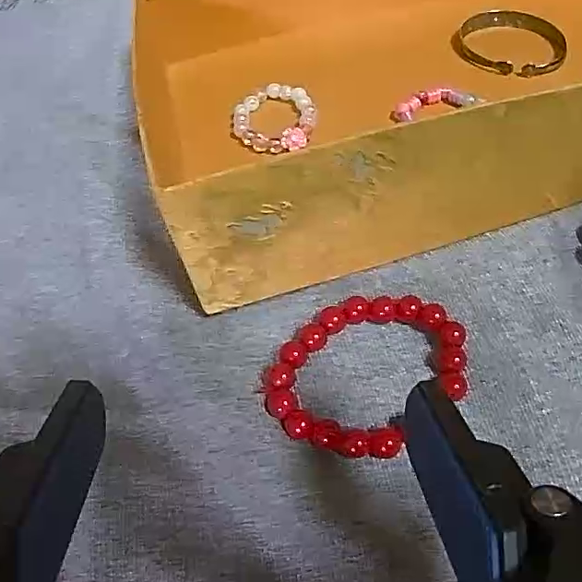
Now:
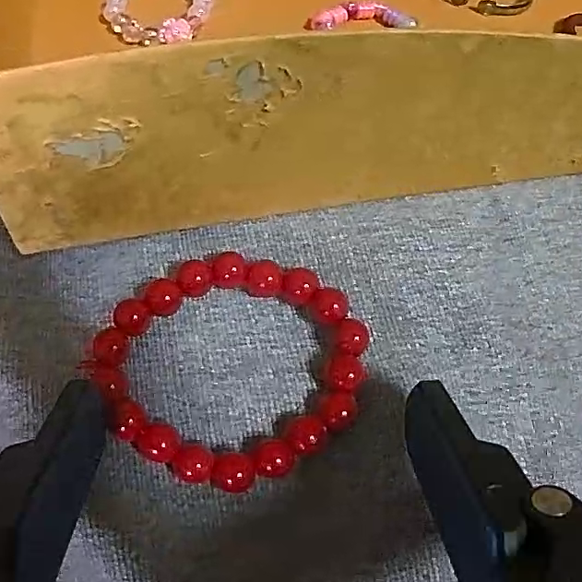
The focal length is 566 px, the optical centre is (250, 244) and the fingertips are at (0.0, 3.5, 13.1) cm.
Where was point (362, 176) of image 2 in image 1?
[453, 222]
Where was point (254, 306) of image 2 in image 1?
[385, 328]
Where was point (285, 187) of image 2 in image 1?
[397, 239]
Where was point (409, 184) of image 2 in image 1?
[488, 222]
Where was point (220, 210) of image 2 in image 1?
[353, 262]
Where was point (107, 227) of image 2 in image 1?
[273, 285]
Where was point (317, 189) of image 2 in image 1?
[421, 237]
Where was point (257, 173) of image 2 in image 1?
[376, 231]
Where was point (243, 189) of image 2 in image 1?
[367, 244]
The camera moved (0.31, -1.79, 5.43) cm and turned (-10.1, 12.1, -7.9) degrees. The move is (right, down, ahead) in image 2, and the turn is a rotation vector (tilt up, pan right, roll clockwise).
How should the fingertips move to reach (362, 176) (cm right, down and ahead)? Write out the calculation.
Same point in image 1: (453, 222)
Lens distortion: small
Corrected for the turn = (453, 222) rotated by (10.1, -12.1, 7.9) degrees = (336, 143)
Parallax in y = 143 - 176 = -33 px
Pixels from centre = 143 - 244 = -101 px
Depth = (focal length * move down - pixels from centre * move ahead) / parallax = (566 * (-1.79) - (-101) * 5.43) / (-33) = (-1013.14 - (-548.43)) / (-33) = -464.71 / (-33) = 14.1 cm
Right of the camera = (x - centre x) * depth / focal length = (362 - 250) * 14.1 / 566 = 2.8 cm
Down from the camera = (y - centre y) * depth / focal length = (176 - 244) * 14.1 / 566 = -1.7 cm
From the fingertips = (right, down, depth) - fingertips = (2.8, -1.7, 14.1) - (0.0, 3.5, 13.1) = (2.8, -5.2, 1.0) cm
Between the fingers? no
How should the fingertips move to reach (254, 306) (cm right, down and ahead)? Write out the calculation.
Same point in image 1: (385, 328)
Lens distortion: small
Corrected for the turn = (385, 328) rotated by (10.1, -12.1, 7.9) degrees = (257, 236)
Parallax in y = 236 - 306 = -70 px
Pixels from centre = 236 - 244 = -8 px
Depth = (focal length * move down - pixels from centre * move ahead) / parallax = (566 * (-1.79) - (-8) * 5.43) / (-70) = (-1013.14 - (-43.44)) / (-70) = -969.7 / (-70) = 13.9 cm
Right of the camera = (x - centre x) * depth / focal length = (254 - 250) * 13.9 / 566 = 0.1 cm
Down from the camera = (y - centre y) * depth / focal length = (306 - 244) * 13.9 / 566 = 1.5 cm
From the fingertips = (right, down, depth) - fingertips = (0.1, 1.5, 13.9) - (0.0, 3.5, 13.1) = (0.1, -2.0, 0.8) cm
Between the fingers? maybe
